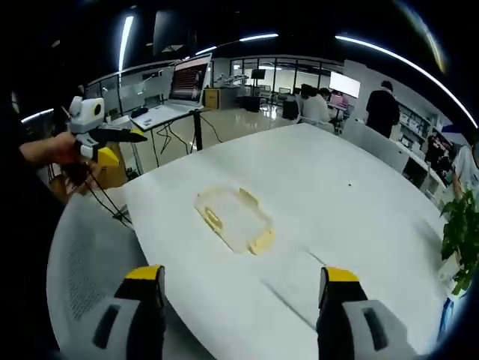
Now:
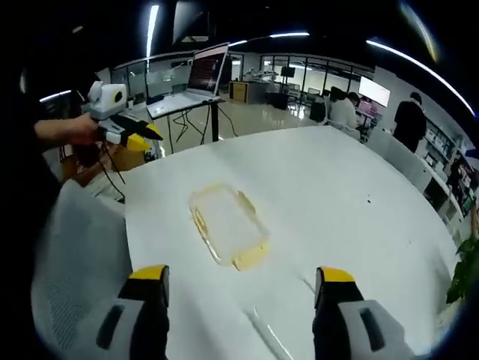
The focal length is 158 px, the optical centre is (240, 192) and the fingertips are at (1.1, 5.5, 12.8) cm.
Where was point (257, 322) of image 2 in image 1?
[276, 289]
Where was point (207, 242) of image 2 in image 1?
[221, 236]
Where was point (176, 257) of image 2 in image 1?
[195, 252]
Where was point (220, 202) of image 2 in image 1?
[224, 200]
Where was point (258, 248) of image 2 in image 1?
[267, 233]
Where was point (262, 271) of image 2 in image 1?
[274, 252]
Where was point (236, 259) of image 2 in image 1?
[252, 245]
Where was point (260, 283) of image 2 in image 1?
[274, 261]
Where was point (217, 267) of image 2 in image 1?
[234, 254]
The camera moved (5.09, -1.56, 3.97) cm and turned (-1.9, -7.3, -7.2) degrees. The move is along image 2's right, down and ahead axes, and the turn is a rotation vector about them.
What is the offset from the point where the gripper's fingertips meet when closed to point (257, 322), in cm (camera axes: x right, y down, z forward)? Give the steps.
Match in image 1: (276, 289)
Lens distortion: too large to triangulate
Estimated depth ≈ 16.8 cm
Right of the camera ≈ 2.4 cm
Down from the camera ≈ 18.5 cm
From the fingertips = (right, down, depth) − fingertips = (2.4, 18.5, 16.8) − (1.1, 5.5, 12.8) = (1.3, 13.0, 4.0) cm
If I closed now, would that point be between the fingertips? no
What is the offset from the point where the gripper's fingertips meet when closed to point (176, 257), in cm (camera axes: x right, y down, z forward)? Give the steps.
Match in image 1: (195, 252)
Lens distortion: too large to triangulate
Estimated depth ≈ 24.0 cm
Right of the camera ≈ -11.1 cm
Down from the camera ≈ 11.3 cm
From the fingertips = (right, down, depth) − fingertips = (-11.1, 11.3, 24.0) − (1.1, 5.5, 12.8) = (-12.2, 5.8, 11.2) cm
If I closed now, would that point be between the fingertips? no
